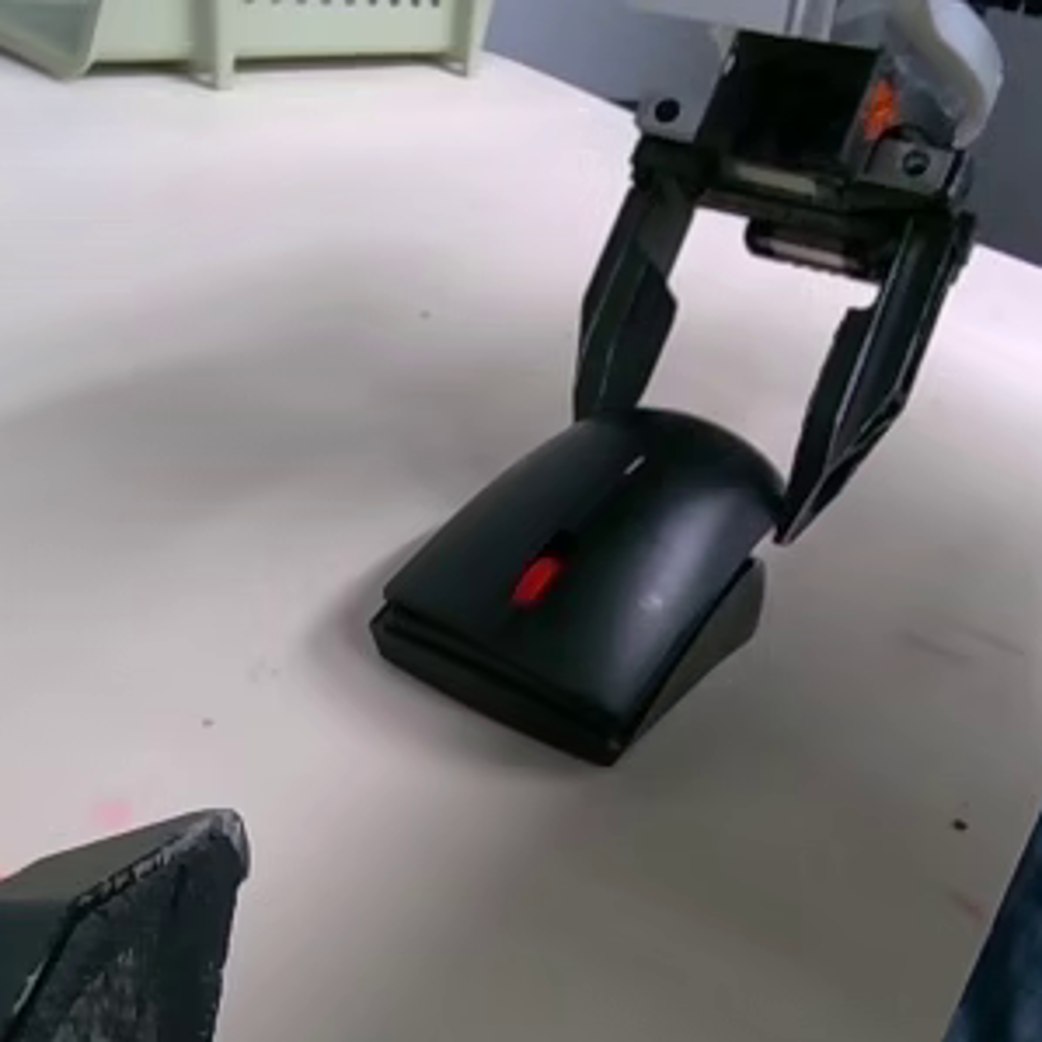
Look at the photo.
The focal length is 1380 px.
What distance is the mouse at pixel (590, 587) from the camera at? 26.5 cm
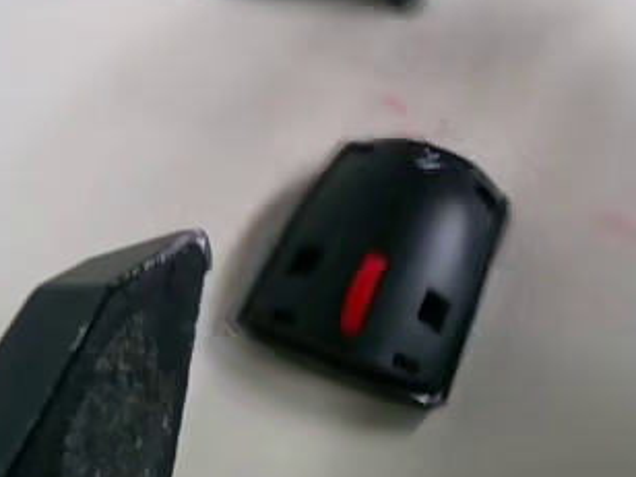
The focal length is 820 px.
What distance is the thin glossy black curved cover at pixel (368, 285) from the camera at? 19.8 cm
